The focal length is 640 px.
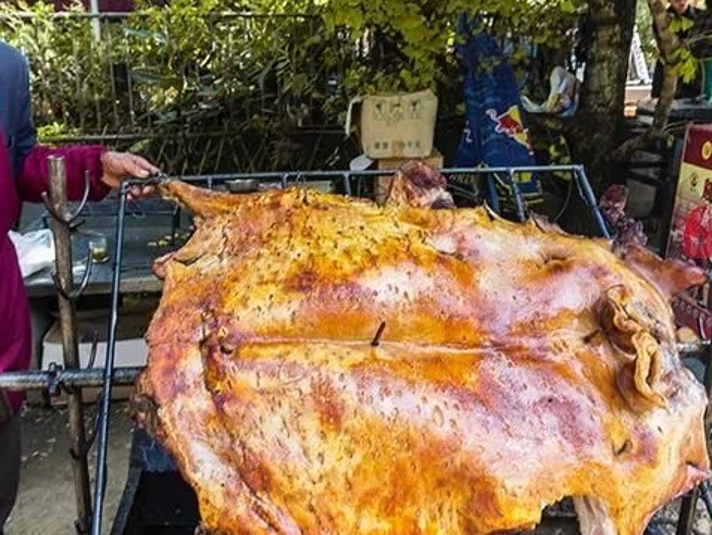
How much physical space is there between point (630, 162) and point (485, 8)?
2.28 m

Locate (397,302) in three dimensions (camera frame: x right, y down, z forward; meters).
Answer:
(0.11, 0.10, 1.91)

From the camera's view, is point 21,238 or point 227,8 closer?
point 21,238

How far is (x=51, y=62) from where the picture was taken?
6301mm

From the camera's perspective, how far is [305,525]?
62.3 inches

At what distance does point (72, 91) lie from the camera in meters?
6.41

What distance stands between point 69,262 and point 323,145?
537 cm

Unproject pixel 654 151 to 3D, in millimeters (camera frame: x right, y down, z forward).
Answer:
(2890, -1150, 6570)

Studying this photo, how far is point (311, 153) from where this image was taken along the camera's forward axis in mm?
7046

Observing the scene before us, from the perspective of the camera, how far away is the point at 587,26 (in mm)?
6248

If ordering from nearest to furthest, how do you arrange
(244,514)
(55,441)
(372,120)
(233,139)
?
(244,514)
(55,441)
(372,120)
(233,139)

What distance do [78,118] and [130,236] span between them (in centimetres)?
260

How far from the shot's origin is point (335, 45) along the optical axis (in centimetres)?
662

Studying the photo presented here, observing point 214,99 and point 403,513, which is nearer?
point 403,513

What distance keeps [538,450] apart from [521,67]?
5.52 metres

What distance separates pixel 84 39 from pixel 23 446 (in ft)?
14.0

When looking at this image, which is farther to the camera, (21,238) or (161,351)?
(21,238)

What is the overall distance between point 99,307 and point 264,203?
307cm

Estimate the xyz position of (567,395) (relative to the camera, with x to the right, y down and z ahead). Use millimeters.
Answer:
(558, 338, 1814)

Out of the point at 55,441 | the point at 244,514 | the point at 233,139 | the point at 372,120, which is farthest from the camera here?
the point at 233,139

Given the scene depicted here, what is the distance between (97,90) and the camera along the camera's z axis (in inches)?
254

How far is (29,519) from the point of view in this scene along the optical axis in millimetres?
3387

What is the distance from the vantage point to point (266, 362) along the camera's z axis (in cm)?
171
